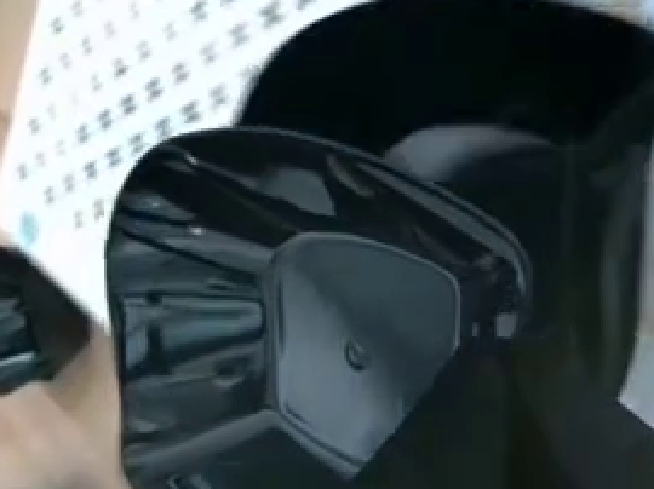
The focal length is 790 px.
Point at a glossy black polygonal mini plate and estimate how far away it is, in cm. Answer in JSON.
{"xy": [316, 340], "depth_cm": 11.9}
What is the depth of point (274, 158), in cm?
11.4
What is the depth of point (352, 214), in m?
0.11
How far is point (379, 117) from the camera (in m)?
0.13
